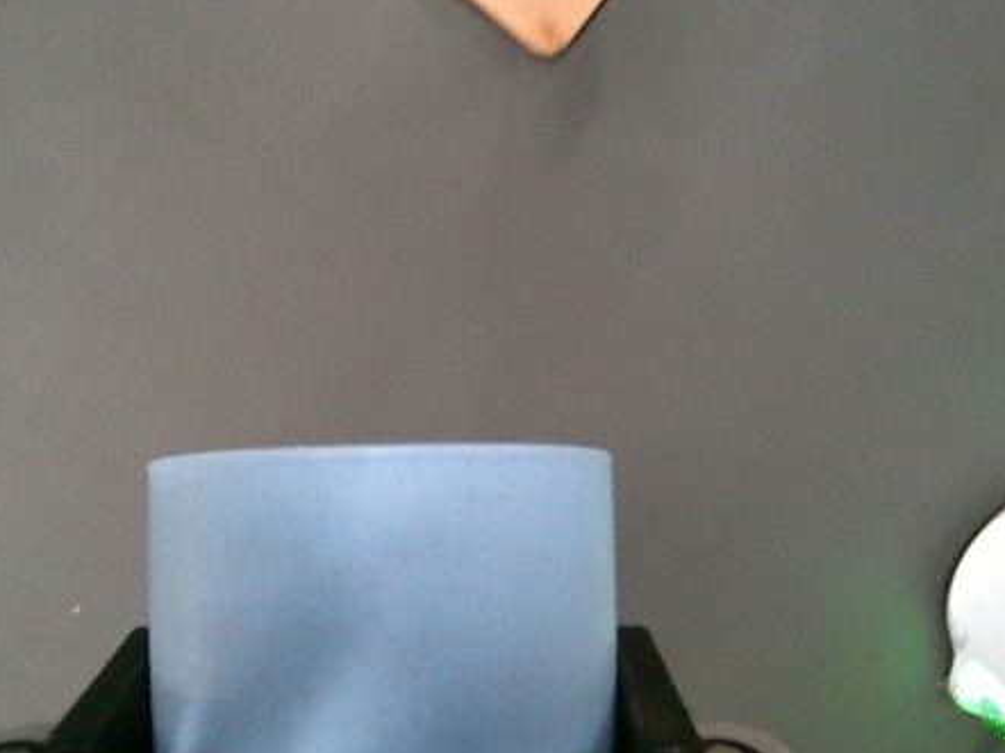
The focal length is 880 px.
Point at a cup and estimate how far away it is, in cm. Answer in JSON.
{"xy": [387, 617], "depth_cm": 10.8}
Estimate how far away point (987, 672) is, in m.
0.530
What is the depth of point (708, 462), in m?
0.541
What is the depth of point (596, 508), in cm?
12.4
